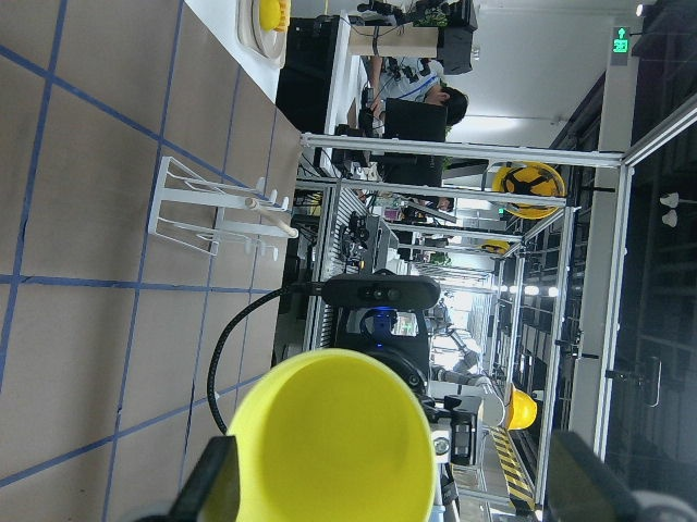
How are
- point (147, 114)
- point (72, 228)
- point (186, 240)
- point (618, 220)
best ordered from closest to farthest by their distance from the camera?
1. point (72, 228)
2. point (147, 114)
3. point (186, 240)
4. point (618, 220)

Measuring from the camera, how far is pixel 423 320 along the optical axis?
1.204 feet

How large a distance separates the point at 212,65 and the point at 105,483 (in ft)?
2.447

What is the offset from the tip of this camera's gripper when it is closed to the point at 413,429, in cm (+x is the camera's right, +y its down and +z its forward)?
(1.1, 0.6, 3.3)

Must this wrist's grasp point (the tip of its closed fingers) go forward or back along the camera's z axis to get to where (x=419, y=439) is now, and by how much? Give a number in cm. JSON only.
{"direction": "forward", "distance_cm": 3.1}

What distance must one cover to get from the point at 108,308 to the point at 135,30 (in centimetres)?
40.5

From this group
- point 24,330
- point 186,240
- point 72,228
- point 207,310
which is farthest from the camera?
point 207,310

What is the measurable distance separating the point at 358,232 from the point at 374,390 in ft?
7.531

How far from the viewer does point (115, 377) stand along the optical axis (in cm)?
77.8

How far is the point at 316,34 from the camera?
2.241 meters

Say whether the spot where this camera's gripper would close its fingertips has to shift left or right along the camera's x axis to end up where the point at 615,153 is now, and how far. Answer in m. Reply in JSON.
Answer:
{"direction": "right", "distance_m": 0.682}

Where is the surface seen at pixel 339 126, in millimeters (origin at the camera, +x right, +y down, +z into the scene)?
(-55, -607, 2244)

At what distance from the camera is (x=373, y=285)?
0.367m

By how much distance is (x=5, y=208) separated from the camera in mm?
552

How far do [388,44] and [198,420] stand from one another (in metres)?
1.862

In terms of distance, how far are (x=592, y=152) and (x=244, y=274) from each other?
96.2cm

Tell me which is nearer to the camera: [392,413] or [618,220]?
[392,413]

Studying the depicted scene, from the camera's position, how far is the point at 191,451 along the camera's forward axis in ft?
3.454

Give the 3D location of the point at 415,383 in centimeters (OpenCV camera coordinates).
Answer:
(4.3, 8.1, 33.9)

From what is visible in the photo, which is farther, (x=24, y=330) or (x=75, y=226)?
(x=75, y=226)

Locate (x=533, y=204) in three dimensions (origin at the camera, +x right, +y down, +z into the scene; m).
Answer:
(0.704, -0.226, 1.960)

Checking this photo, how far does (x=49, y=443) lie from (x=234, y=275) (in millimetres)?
567

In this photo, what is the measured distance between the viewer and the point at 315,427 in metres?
0.210

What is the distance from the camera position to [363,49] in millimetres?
2320

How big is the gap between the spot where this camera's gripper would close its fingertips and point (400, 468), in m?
0.046

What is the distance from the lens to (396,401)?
0.193m
